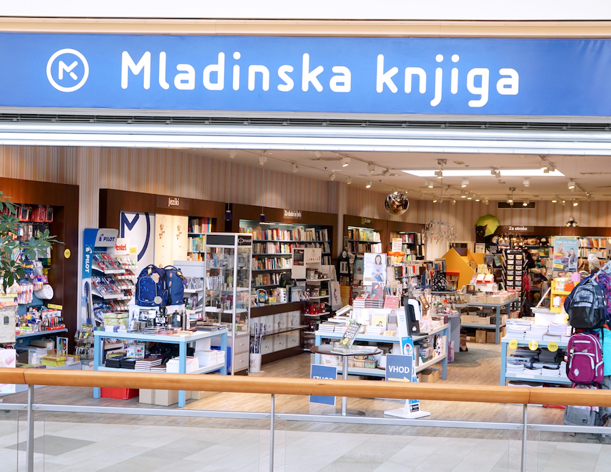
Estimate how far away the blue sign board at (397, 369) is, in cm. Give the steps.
Endpoints: (399, 354), (399, 381)
Physical size ≈ 26.0 cm
Size in pixels = 381 - 354 = 27 px
Focal length ≈ 640 px
Distance from the camera = focal length * physical size / size in pixels = 640 * 26.0 / 27 = 616.3 cm
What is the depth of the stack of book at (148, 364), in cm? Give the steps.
Endpoints: (134, 366), (166, 366)
Physical size ≈ 35.2 cm
Size in pixels = 166 - 134 = 32 px
Distance from the camera = focal length * physical size / size in pixels = 640 * 35.2 / 32 = 704.0 cm
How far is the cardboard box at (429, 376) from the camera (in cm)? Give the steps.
Endpoints: (417, 375), (439, 375)
Physical size ≈ 28.1 cm
Size in pixels = 439 - 417 = 22 px
Distance from the camera = focal length * physical size / size in pixels = 640 * 28.1 / 22 = 817.5 cm
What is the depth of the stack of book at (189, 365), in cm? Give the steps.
Endpoints: (166, 364), (199, 364)
Physical size ≈ 36.8 cm
Size in pixels = 199 - 166 = 33 px
Distance from the camera = focal length * physical size / size in pixels = 640 * 36.8 / 33 = 713.7 cm
